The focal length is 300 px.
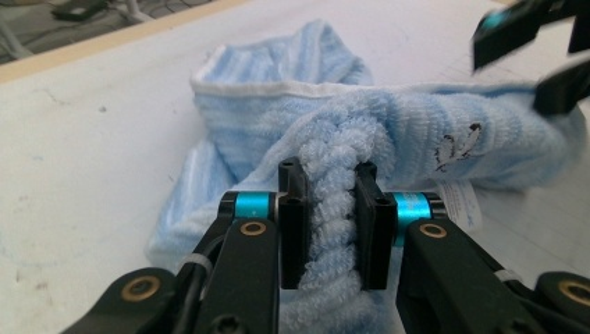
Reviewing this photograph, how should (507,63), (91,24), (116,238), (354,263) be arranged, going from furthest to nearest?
(91,24)
(507,63)
(116,238)
(354,263)

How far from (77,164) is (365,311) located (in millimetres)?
209

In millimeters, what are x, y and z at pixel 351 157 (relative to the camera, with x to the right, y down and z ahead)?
(17, -2, 91)

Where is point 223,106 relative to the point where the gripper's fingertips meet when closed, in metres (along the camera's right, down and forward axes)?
(-0.053, -0.042, 0.067)

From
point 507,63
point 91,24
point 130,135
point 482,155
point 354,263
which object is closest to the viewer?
point 354,263

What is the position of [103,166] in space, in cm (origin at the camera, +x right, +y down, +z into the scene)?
(-12.9, 0.0, 20.2)

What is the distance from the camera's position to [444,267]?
2.28 inches

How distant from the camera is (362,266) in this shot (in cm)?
8.4

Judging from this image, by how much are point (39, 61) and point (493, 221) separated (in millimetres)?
409

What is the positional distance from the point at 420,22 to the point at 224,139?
348 mm

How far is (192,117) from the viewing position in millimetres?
240

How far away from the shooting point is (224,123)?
0.590 feet

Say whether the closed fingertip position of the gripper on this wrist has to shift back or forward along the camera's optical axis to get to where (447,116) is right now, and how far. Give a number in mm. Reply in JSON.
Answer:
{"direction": "forward", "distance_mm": 18}

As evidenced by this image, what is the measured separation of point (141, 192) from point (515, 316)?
19.4 centimetres

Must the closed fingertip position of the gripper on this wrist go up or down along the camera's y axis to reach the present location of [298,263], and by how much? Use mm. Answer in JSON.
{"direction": "down", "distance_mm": 20}

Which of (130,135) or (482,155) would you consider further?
(130,135)

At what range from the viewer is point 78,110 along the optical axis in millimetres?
240

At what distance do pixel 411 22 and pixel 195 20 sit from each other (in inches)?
10.87

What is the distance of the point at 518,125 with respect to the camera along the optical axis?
13.9cm

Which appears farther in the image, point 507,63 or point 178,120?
point 507,63

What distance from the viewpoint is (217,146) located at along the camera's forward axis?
18.2cm

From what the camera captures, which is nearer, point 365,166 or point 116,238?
point 365,166

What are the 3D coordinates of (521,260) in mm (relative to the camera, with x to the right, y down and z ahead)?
(129, 54, 170)

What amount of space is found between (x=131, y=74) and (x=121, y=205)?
15.1cm

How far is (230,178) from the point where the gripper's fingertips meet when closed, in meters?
0.083

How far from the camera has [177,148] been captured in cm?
21.7

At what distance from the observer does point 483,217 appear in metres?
0.189
